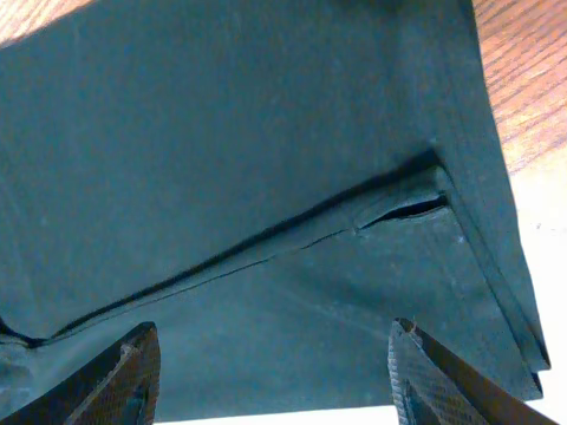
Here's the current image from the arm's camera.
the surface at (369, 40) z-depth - 20 centimeters.
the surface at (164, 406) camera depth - 33 centimeters.
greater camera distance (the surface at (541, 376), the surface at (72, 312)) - The surface at (72, 312).
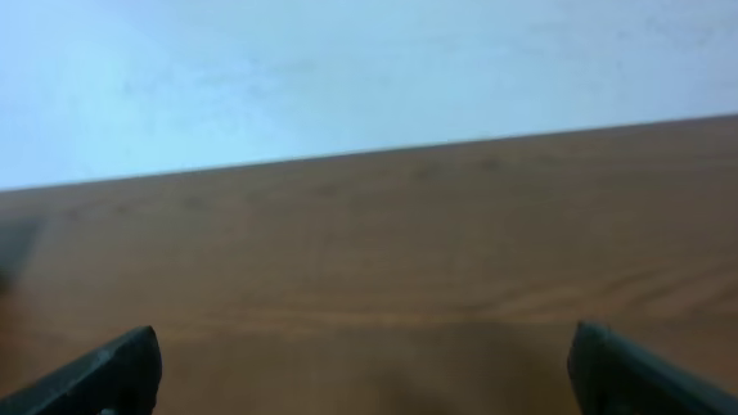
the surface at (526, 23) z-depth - 52 centimeters.
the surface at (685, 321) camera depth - 32 centimeters.
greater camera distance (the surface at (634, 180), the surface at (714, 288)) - The surface at (634, 180).
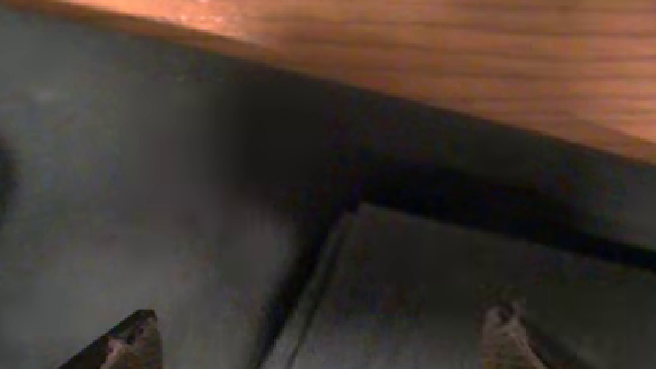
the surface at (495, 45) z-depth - 12 centimeters.
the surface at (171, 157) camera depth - 13 centimeters.
